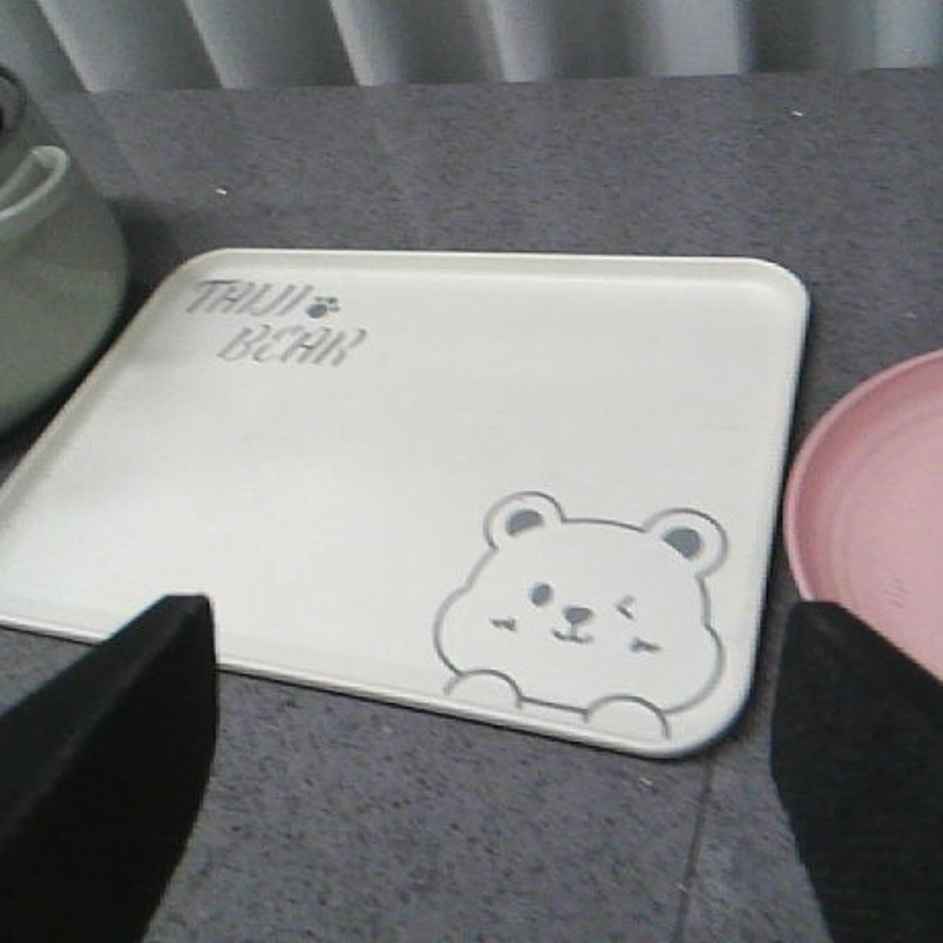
- tool tip to the printed bear along axis: 236 mm
- the tray at (471, 485) lateral offset from jaws: left by 13 mm
- left or right the printed bear: right
